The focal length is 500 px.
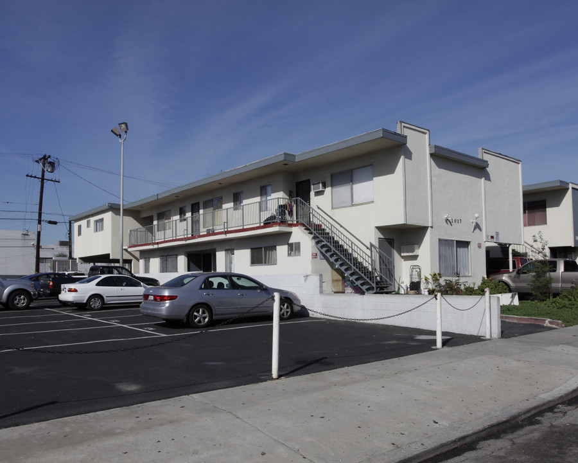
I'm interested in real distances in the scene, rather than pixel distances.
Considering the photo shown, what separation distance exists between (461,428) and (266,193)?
60.4 ft

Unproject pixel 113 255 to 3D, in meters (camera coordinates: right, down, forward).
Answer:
(-12.03, 1.65, 33.97)

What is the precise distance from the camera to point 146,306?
1316 centimetres

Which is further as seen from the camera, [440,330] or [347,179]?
[347,179]

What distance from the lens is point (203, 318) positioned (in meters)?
13.2

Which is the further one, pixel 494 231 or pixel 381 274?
pixel 494 231

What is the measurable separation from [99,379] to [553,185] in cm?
2597

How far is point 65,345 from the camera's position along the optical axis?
10453mm

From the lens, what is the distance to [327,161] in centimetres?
2050

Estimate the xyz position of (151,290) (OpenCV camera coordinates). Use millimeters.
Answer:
(-3652, 1582, 13211)

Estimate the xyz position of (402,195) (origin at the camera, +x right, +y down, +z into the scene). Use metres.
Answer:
(4.13, -1.31, 17.95)

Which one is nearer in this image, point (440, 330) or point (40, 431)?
point (40, 431)

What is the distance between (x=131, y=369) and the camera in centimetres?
815

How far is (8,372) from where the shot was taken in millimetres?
7891

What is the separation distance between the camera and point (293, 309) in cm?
1605

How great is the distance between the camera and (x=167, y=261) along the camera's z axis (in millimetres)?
29812

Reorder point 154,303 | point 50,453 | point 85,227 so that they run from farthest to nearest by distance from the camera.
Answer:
point 85,227
point 154,303
point 50,453

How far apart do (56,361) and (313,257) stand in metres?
11.3

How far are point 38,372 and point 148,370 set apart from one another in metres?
1.70

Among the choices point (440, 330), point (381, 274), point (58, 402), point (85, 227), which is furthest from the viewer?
point (85, 227)

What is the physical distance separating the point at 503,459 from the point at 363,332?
7682mm

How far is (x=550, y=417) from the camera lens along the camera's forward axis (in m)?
6.31

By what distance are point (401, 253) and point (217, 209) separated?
9.98 m
